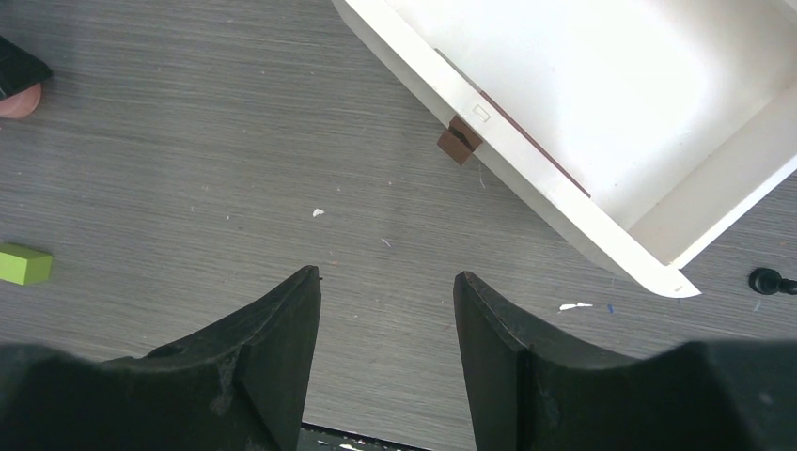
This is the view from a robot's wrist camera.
Question: In 3D, how far are the fingertips from the pink round compact, in cm? Roughly is fine. Spell it out.
Answer: forty-one centimetres

